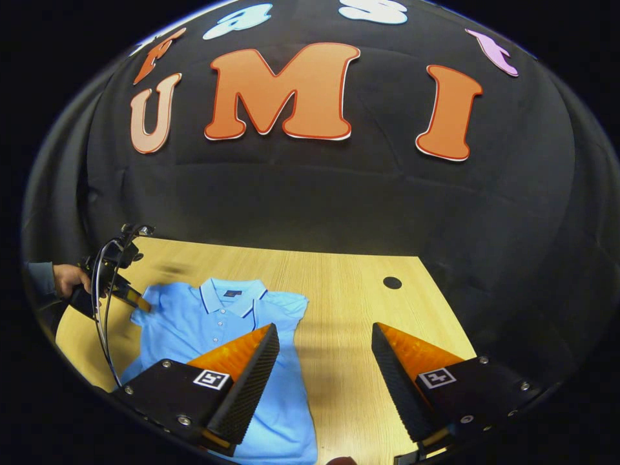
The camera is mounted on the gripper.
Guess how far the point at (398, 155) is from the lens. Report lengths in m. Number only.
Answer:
0.408
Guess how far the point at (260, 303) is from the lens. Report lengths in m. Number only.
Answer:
0.397
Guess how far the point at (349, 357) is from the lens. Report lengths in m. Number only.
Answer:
0.294
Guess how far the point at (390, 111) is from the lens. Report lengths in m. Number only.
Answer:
0.348
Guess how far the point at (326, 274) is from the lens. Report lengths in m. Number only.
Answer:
0.517
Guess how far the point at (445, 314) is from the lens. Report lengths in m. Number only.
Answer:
0.368
